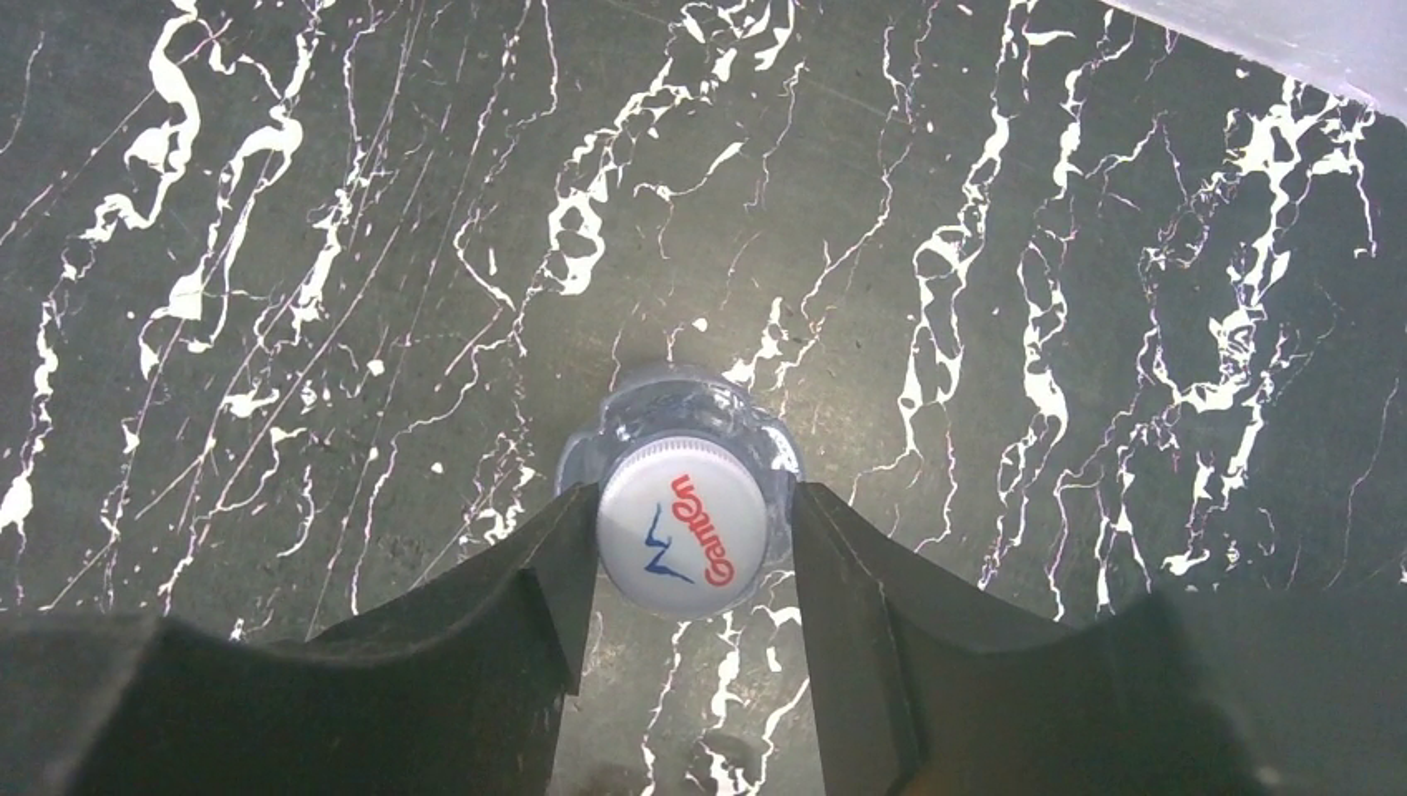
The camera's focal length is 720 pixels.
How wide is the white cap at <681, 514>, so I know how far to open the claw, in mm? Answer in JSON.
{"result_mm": 31}

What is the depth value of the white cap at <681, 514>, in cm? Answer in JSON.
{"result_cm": 13.2}

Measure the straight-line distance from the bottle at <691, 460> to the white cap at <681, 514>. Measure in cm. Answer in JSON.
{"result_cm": 1.0}

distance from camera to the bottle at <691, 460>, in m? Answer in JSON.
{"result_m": 0.130}

